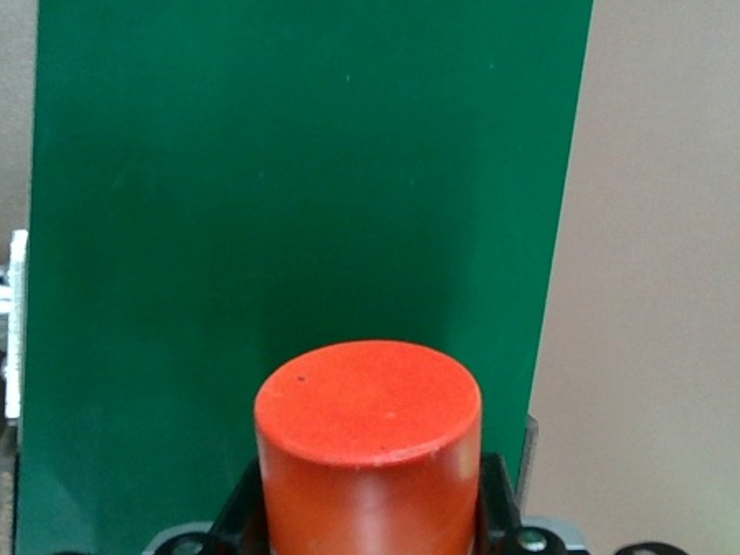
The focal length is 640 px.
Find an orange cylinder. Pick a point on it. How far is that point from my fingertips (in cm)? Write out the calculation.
Where the fingertips would meet: at (378, 488), depth ≈ 16.4 cm
Orange cylinder: at (367, 425), depth ≈ 12.2 cm
Ahead = object depth - fingertip depth = 12.2 - 16.4 = -4.2 cm
Right of the fingertips ≈ 0.1 cm
Down from the fingertips ≈ -2.8 cm
Straight-line distance = sqrt(ahead^2 + right^2 + down^2) = sqrt((-4.2)^2 + 0.1^2 + (-2.8)^2) = 5.0 cm
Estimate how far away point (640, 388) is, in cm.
33.3
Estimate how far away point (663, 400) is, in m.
0.342
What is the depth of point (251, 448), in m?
0.183
